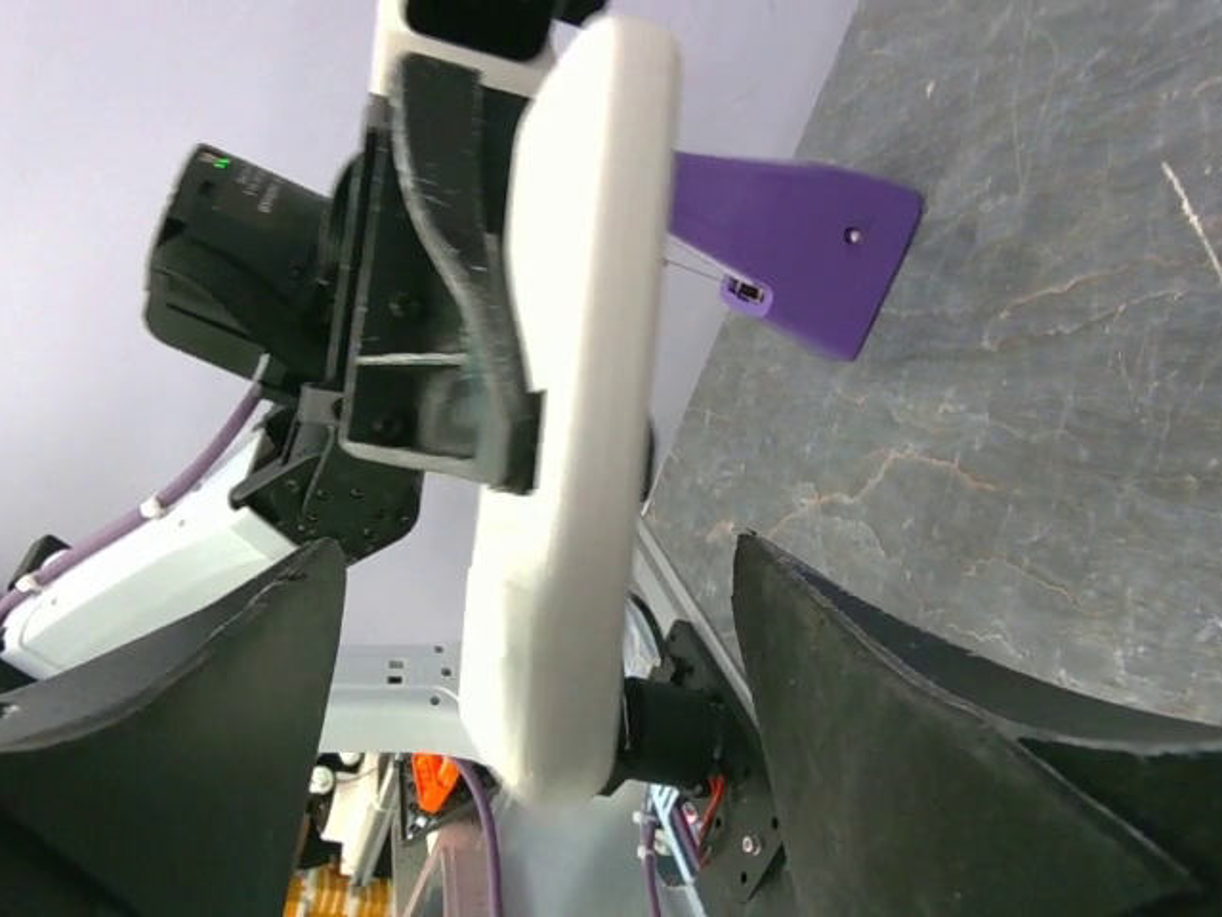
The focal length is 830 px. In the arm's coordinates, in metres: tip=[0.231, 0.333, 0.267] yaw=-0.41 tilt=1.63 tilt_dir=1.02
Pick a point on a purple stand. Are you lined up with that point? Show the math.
Purple stand: at (802, 224)
Spot straight below the gripper: (536, 555)
Gap right in the picture ≈ -0.037 m (as if seen from straight overhead; perspective puts the point's pixel right of the landing spot)
Gap up in the picture ≈ 0.349 m
Picture right, in the arm's axes = (cos(yaw), sin(yaw)) = (cos(-0.41), sin(-0.41)) = (0.917, -0.399)
Picture up, in the arm's axes = (-sin(yaw), cos(yaw)) = (0.399, 0.917)
Move = gap right × picture right + gap up × picture up = -0.037 × (0.917, -0.399) + 0.349 × (0.399, 0.917) = (0.105, 0.335) m
Goal = tip + move = (0.231, 0.333) + (0.105, 0.335) = (0.336, 0.668) m
Distance to move = √(0.105² + 0.335²) = 0.351 m
Lined up (within 0.02 m)? 0.351 ≥ 0.02, so no
